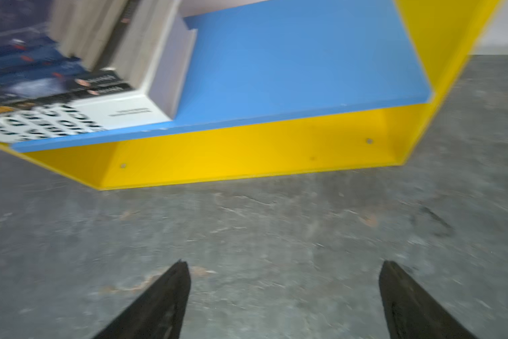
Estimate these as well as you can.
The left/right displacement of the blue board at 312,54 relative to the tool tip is 3.7 cm to the right.
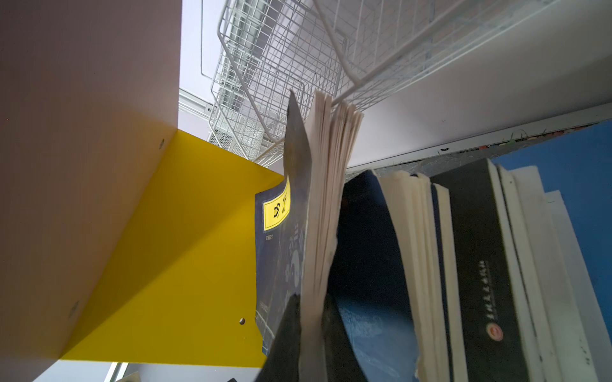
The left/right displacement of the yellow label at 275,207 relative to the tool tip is 2.4 cm to the left.
